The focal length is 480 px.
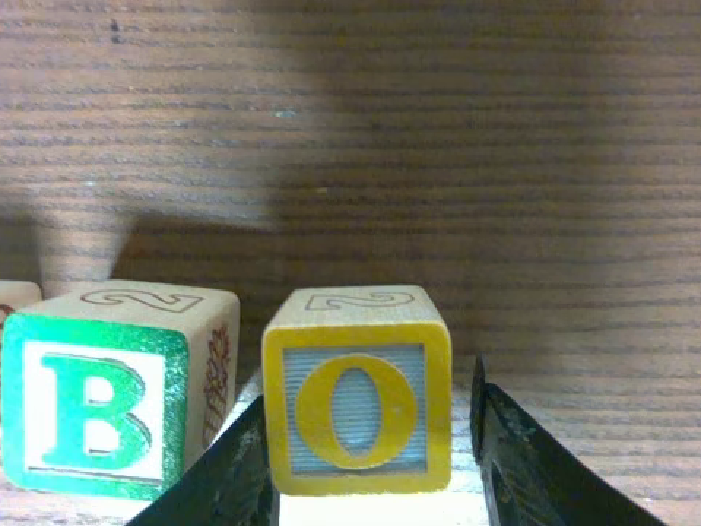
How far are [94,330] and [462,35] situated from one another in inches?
3.44

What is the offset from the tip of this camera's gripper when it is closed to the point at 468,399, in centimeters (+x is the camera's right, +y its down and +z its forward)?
(2.3, -0.4, 1.1)

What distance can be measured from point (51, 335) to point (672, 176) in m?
0.121

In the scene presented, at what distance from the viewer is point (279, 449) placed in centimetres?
7.6

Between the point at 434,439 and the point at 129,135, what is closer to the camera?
the point at 434,439

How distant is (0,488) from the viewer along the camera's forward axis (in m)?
0.115

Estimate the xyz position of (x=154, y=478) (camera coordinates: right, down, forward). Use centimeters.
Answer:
(-3.2, 3.5, 7.9)

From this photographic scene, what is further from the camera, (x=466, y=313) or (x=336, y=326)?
(x=466, y=313)

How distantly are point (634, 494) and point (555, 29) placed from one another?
4.16 inches

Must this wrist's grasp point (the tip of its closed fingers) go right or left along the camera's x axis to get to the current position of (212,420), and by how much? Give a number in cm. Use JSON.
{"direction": "left", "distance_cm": 2.9}

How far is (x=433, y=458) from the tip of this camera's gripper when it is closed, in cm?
2.1

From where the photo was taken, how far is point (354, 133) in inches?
3.91

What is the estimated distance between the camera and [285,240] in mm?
103

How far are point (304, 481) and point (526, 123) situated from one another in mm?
81

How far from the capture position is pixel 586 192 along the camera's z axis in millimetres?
99

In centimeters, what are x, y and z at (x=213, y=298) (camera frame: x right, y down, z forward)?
(-2.7, 0.7, 9.6)

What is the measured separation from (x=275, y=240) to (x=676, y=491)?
11.0 centimetres

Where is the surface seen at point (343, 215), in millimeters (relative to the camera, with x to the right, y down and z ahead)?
(-1, -10, 102)

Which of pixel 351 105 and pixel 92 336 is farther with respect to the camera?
pixel 351 105

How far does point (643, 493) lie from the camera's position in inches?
4.24

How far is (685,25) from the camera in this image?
0.093 metres

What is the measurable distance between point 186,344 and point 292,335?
0.056 feet

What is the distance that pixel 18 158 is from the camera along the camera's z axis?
0.103m

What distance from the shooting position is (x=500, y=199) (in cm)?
10.0

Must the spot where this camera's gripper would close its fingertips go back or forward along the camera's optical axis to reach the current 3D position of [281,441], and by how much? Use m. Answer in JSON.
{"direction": "back", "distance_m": 0.019}
